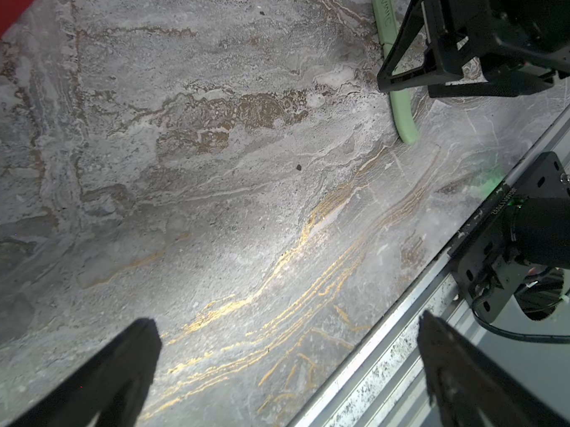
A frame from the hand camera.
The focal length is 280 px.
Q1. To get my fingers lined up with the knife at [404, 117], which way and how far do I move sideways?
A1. Right by 10.4 centimetres

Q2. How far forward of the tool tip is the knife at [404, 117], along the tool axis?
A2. 18.9 centimetres

